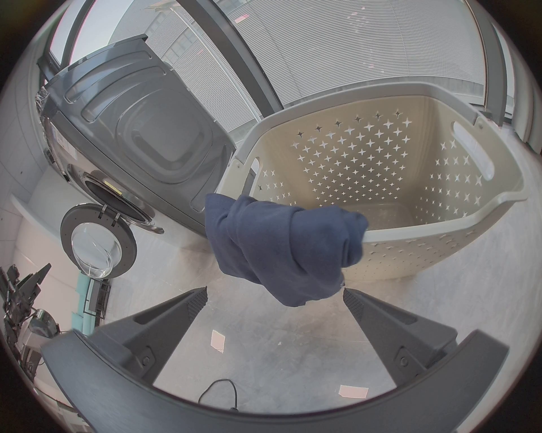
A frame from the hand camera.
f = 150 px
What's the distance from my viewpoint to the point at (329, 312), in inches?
13

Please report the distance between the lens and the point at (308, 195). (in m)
0.43

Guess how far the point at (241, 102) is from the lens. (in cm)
73

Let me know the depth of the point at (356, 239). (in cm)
11

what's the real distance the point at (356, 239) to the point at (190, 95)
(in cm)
61

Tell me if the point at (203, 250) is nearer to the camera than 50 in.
yes

